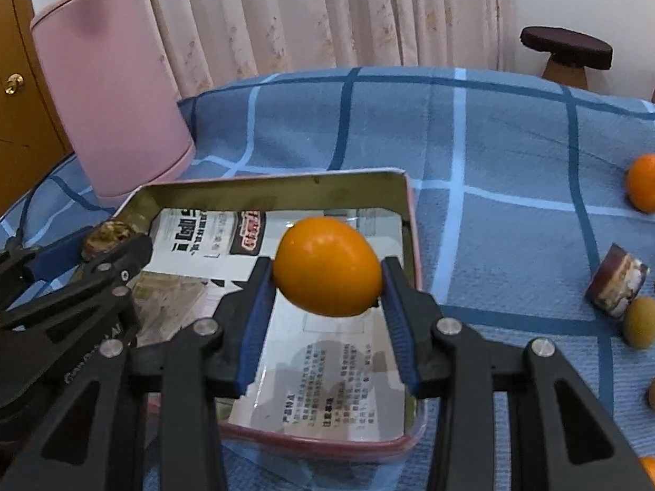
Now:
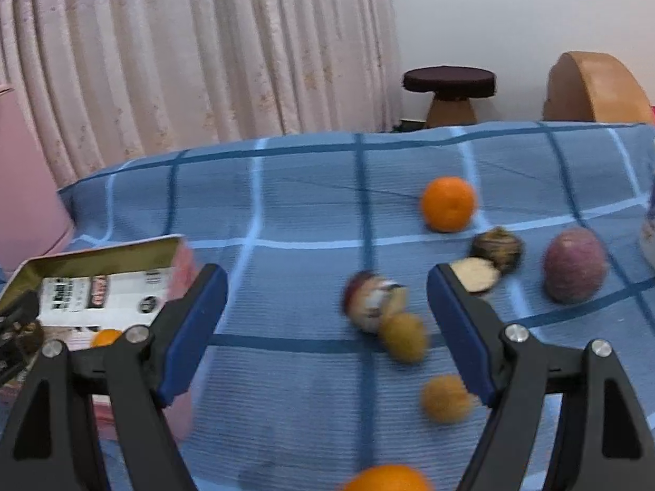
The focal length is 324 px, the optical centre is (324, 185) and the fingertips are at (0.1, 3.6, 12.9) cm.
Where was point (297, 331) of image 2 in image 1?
[535, 307]
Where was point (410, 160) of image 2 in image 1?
[613, 126]
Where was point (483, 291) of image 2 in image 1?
out of view
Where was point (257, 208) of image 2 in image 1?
[459, 147]
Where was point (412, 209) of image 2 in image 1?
[613, 180]
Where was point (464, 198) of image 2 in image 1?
out of view
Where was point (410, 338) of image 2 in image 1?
out of view
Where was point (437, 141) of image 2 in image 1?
[635, 113]
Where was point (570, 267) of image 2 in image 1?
out of view
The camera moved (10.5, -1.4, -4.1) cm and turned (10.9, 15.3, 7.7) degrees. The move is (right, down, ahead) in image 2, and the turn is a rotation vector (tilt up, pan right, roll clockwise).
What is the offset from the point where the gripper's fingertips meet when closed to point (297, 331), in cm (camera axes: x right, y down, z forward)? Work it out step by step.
Match in image 1: (535, 307)
Lens distortion: too large to triangulate
Depth ≈ 19.7 cm
Right of the camera ≈ -1.8 cm
Down from the camera ≈ 9.6 cm
From the fingertips = (right, down, depth) - fingertips = (-1.8, 9.6, 19.7) - (0.1, 3.6, 12.9) = (-1.9, 6.0, 6.8) cm
Between the fingers? no
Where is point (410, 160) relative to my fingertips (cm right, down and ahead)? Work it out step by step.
Match in image 1: (613, 126)
Lens distortion: too large to triangulate
Depth ≈ 30.3 cm
Right of the camera ≈ 8.3 cm
Down from the camera ≈ -2.4 cm
From the fingertips = (right, down, depth) - fingertips = (8.3, -2.4, 30.3) - (0.1, 3.6, 12.9) = (8.2, -6.0, 17.4) cm
Between the fingers? no
